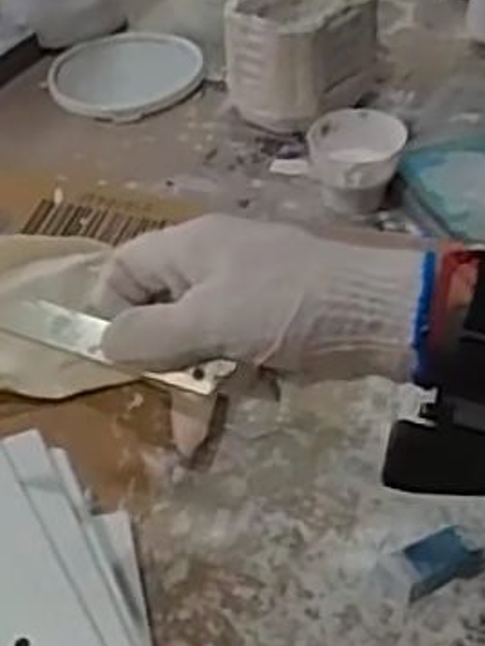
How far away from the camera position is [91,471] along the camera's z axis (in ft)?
1.862

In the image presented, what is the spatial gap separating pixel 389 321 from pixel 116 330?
11.0 centimetres

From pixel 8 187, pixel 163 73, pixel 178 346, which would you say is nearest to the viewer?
pixel 178 346

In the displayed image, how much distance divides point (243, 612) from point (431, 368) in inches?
6.12

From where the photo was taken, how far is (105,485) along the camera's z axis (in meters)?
0.562

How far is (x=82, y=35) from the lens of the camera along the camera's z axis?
972mm

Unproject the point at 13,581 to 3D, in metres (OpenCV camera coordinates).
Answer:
(-0.094, 0.107, 0.431)

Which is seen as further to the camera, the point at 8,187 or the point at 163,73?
the point at 163,73

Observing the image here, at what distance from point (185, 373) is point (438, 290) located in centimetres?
10.6

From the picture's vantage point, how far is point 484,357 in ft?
1.391

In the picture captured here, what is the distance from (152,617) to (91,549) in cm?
5.5

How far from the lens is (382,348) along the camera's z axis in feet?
1.400

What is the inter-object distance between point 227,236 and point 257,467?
174 mm

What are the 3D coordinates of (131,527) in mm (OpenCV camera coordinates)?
(-57, 104, 541)

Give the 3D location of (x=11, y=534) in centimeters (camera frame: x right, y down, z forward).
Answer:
(-9.9, 9.1, 45.1)

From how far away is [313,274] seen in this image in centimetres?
42.0

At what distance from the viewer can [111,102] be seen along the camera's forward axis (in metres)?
0.897

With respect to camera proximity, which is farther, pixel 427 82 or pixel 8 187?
pixel 427 82

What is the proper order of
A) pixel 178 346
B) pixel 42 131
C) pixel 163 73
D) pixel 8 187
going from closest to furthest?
1. pixel 178 346
2. pixel 8 187
3. pixel 42 131
4. pixel 163 73

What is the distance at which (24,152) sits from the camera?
831 millimetres

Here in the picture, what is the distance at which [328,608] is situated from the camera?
19.81 inches

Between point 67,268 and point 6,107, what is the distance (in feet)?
0.924

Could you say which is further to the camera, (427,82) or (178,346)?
(427,82)
